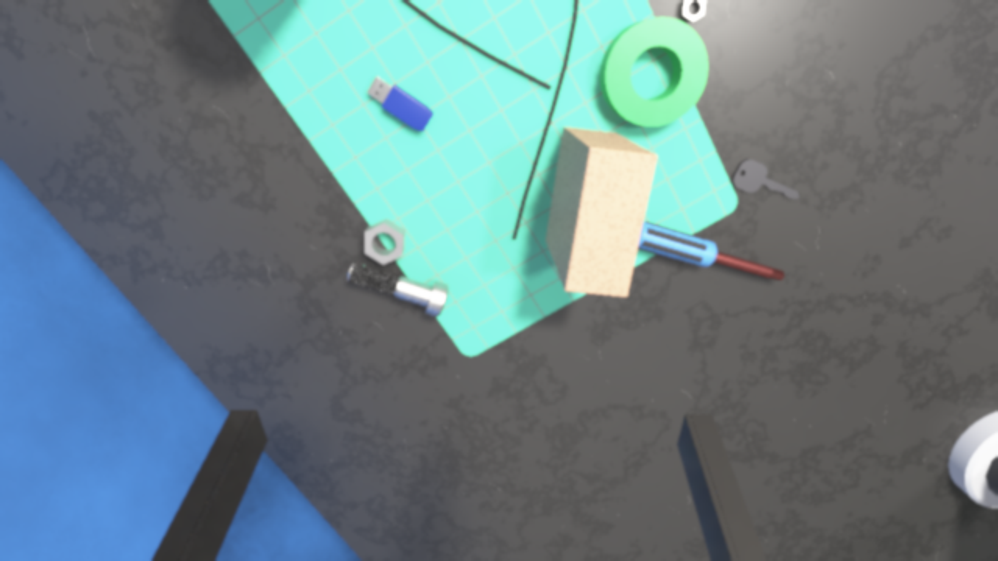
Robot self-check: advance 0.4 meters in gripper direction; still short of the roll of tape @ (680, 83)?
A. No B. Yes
A. No
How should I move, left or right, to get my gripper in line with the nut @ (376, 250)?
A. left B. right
A. left
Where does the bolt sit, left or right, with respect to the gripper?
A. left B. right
A. left
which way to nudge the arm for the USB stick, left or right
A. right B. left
B. left
